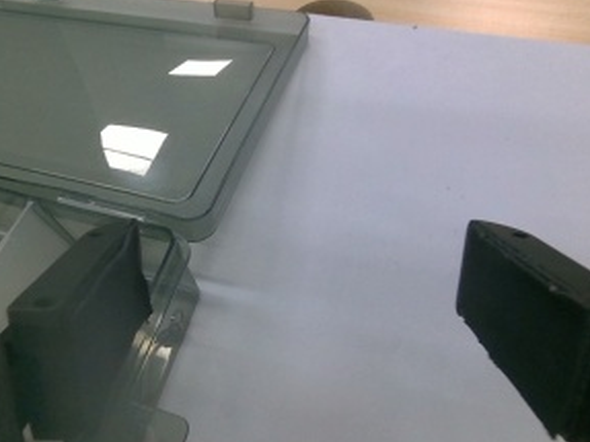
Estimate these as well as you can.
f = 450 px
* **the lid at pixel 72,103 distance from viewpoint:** 204 mm.
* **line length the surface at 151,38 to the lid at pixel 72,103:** 53 mm.
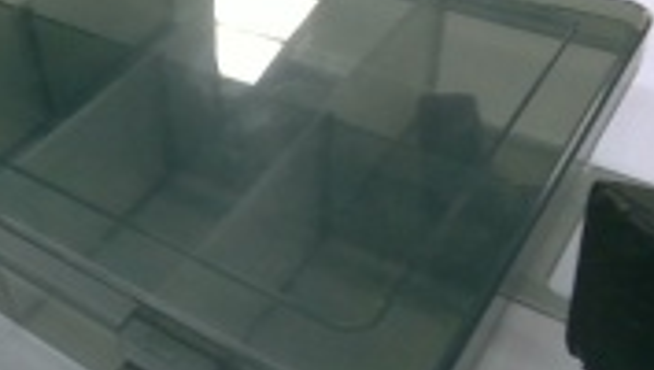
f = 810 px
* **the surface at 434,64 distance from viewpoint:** 193 mm.
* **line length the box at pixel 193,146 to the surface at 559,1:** 97 mm.
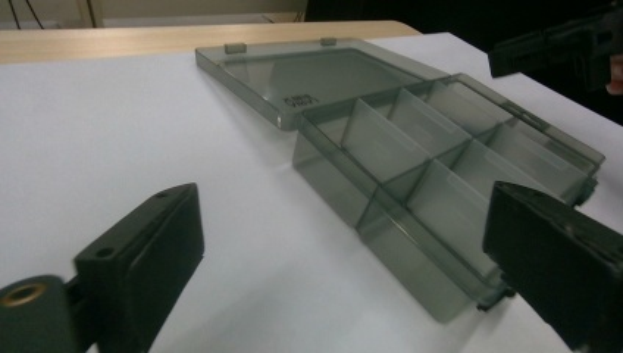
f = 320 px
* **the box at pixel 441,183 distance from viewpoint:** 180 mm.
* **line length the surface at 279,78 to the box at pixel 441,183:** 167 mm.
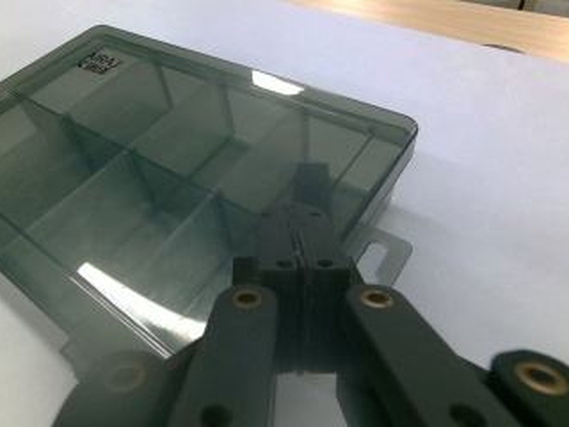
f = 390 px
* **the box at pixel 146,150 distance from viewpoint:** 158 mm.
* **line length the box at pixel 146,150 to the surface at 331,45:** 176 mm.
